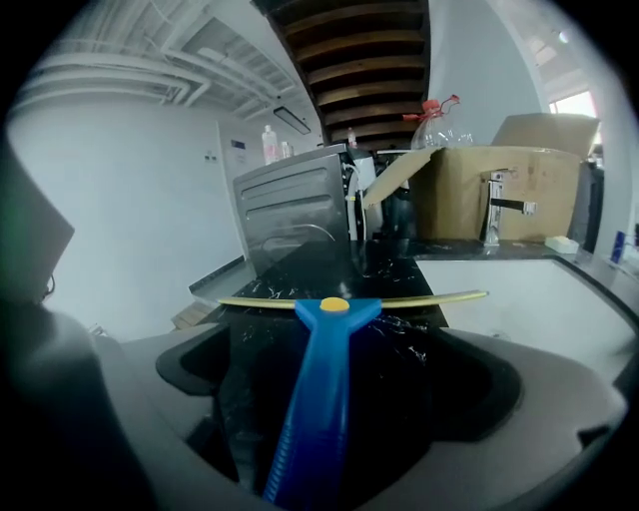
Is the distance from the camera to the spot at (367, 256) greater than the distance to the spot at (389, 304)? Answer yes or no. yes
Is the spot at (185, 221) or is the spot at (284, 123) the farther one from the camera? It's the spot at (284, 123).
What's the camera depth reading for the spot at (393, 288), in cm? Around 18.3cm.
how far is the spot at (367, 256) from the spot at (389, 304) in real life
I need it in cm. Somewhere around 15.6cm.
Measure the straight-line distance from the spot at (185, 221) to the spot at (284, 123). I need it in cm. That's roughly 335.7cm.
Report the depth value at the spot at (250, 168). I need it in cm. The camera is 224.1cm from the spot at (250, 168).
